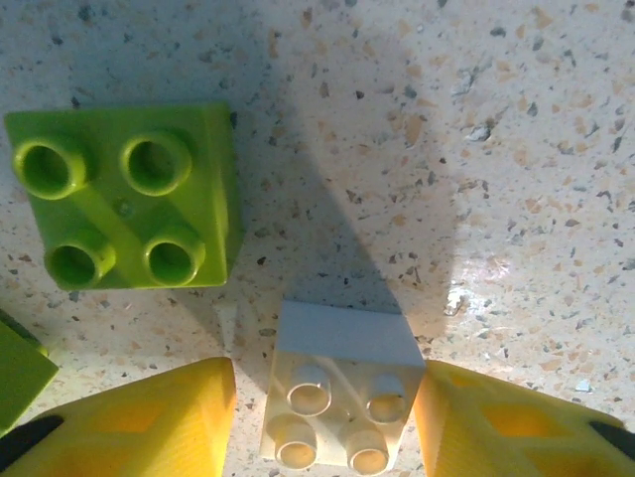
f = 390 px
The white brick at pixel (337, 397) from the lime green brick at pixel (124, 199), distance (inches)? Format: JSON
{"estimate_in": 2.2}
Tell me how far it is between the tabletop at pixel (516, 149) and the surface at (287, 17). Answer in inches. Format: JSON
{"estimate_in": 2.1}
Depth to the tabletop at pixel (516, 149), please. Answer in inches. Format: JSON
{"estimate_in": 3.2}
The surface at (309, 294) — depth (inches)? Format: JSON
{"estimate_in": 3.7}
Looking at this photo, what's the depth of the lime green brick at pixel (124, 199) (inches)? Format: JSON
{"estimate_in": 2.5}
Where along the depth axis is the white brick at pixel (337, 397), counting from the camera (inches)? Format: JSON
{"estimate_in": 3.2}
